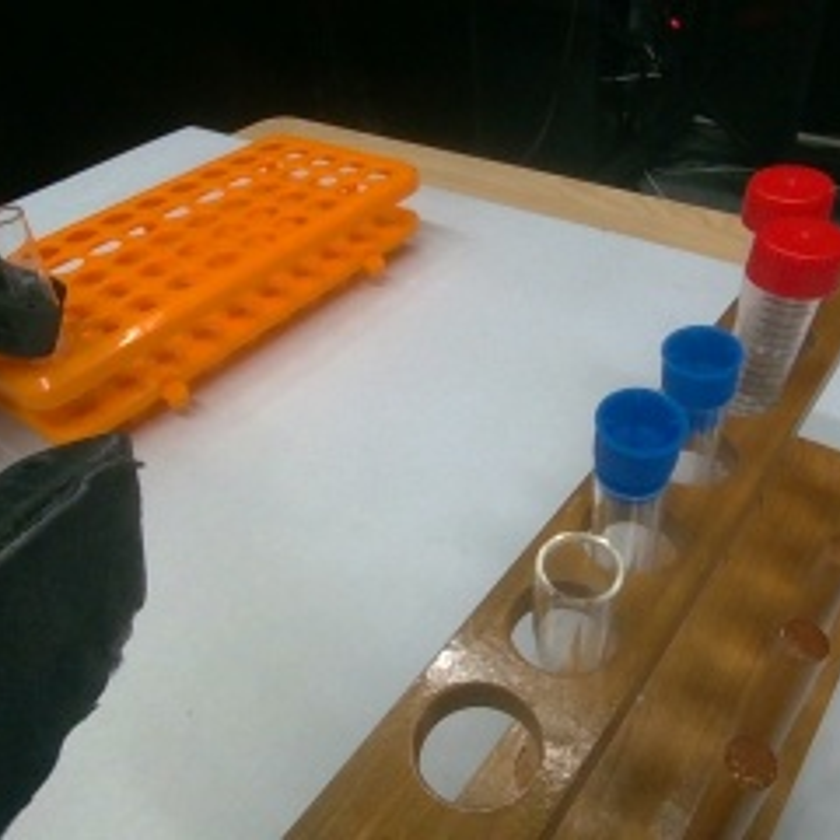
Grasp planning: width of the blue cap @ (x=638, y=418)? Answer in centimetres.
1.5 cm
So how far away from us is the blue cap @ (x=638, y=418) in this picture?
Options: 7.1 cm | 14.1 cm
14.1 cm
